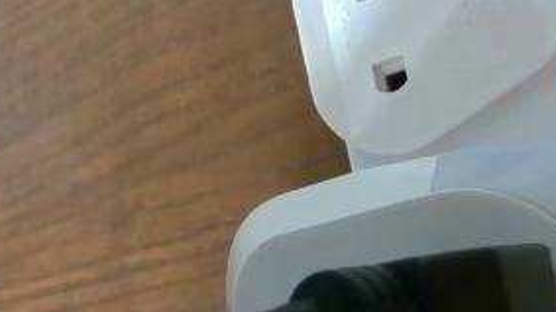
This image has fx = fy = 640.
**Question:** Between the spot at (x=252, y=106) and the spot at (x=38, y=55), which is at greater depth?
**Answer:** The spot at (x=38, y=55)

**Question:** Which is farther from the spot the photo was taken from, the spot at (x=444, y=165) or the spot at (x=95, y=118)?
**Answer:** The spot at (x=95, y=118)

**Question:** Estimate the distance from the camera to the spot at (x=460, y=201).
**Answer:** About 7.8cm

